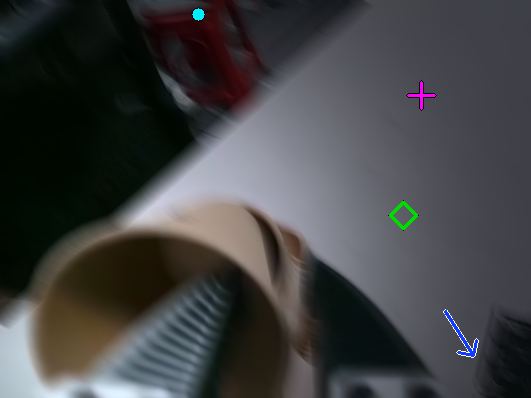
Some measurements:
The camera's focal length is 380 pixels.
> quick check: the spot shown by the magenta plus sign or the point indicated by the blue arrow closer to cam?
the point indicated by the blue arrow
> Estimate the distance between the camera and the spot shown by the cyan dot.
about 37.0 inches
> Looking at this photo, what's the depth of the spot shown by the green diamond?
about 12.7 inches
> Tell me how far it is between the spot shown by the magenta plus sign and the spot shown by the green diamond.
about 5.0 inches
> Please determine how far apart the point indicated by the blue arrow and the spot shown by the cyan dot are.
about 36.4 inches
